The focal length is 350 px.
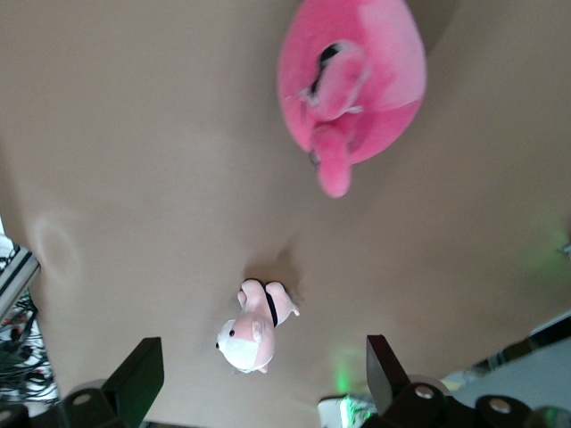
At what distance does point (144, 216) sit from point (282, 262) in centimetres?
27.6

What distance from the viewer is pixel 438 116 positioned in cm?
45.7

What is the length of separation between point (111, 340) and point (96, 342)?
61mm

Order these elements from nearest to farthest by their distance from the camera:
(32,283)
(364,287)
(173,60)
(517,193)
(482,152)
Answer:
1. (173,60)
2. (482,152)
3. (517,193)
4. (364,287)
5. (32,283)

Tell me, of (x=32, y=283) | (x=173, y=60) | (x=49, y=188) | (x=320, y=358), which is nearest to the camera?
(x=173, y=60)

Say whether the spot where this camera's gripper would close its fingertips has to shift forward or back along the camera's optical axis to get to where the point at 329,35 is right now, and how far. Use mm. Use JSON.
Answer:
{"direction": "forward", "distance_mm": 128}

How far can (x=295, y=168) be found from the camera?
53.1 cm

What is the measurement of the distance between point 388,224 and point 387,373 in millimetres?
510

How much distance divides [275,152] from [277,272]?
11.65 inches

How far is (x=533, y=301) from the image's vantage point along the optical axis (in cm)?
75.2

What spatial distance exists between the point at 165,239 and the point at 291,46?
0.462 m

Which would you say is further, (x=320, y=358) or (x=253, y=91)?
(x=320, y=358)

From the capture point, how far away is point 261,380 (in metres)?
1.157

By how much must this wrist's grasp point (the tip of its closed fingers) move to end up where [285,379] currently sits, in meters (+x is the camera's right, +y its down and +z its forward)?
(0.005, 0.484, 0.975)

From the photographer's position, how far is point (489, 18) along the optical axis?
1.226 feet

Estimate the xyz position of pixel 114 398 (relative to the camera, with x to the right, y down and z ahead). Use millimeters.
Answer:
(-56, 60, 112)

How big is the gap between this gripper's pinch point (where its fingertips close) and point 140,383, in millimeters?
58

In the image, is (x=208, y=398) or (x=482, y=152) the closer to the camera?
(x=482, y=152)

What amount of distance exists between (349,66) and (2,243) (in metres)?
0.775

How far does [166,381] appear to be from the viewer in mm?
1209

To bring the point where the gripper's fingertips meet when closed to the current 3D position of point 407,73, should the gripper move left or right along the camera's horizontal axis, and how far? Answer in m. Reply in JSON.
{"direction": "right", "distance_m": 0.118}

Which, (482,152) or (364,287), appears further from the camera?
(364,287)

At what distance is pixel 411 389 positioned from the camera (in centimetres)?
10.5

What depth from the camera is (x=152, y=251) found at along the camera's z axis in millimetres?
693

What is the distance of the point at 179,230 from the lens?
645 mm

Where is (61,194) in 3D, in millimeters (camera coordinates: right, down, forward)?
(-394, -36, 595)

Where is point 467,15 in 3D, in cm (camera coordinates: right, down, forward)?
(19.7, -21.8, 37.3)
